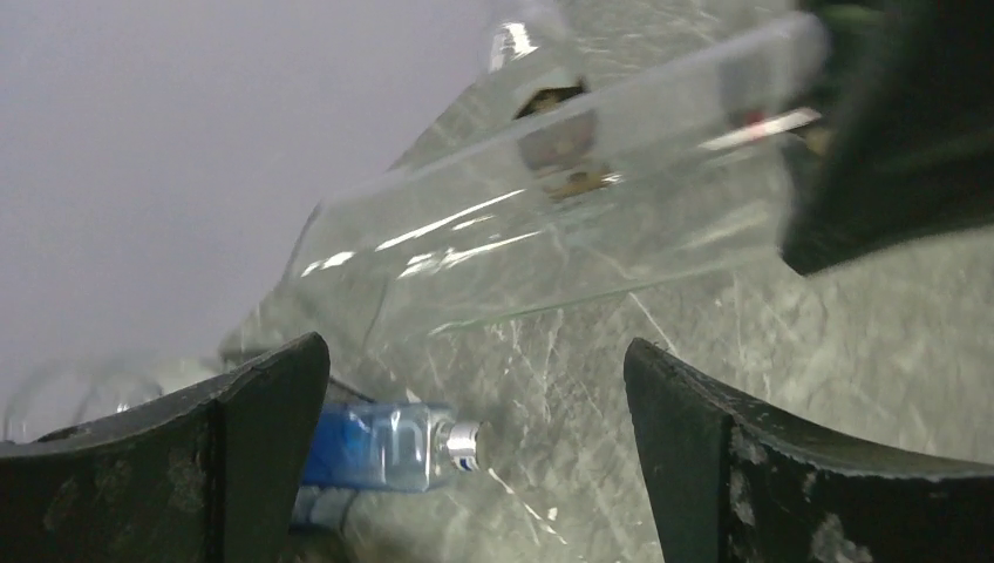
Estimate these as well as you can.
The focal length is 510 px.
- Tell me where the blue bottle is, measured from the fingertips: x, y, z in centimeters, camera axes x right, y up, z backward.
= (-6.2, -9.9, -21.0)
